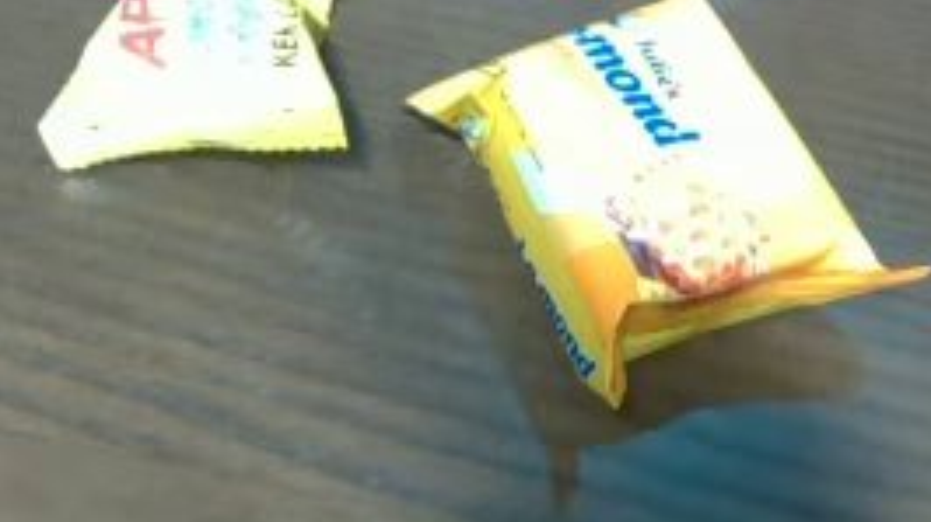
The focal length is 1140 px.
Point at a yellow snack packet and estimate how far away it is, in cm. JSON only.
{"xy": [684, 232], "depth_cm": 18.6}
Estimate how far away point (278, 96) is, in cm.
19.5
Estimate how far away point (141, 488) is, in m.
0.190
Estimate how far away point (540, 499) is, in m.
0.191
